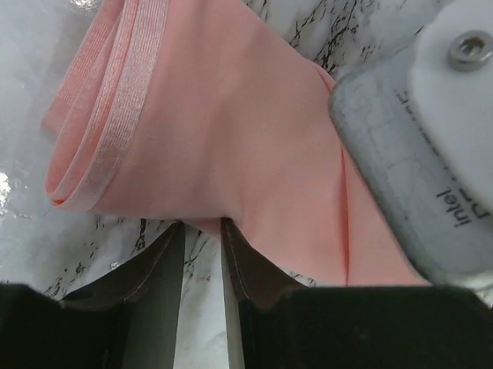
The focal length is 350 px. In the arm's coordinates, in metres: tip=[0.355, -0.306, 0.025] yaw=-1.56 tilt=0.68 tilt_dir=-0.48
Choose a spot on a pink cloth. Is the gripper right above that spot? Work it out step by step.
Pink cloth: pixel (187, 114)
Where the gripper would land: (199, 226)
Error right in the picture ≈ -0.009 m
Error up in the picture ≈ 0.049 m
Picture right, in the arm's axes = (cos(yaw), sin(yaw)) = (cos(-1.56), sin(-1.56)) = (0.011, -1.000)
Picture up, in the arm's axes = (-sin(yaw), cos(yaw)) = (1.000, 0.011)
Move = error right × picture right + error up × picture up = -0.009 × (0.011, -1.000) + 0.049 × (1.000, 0.011) = (0.049, 0.010) m
Target = tip + move = (0.355, -0.306) + (0.049, 0.010) = (0.404, -0.296) m
Length of the move = √(0.049² + 0.010²) = 0.050 m
Lined up (within 0.02 m)? 0.050 ≥ 0.02, so no
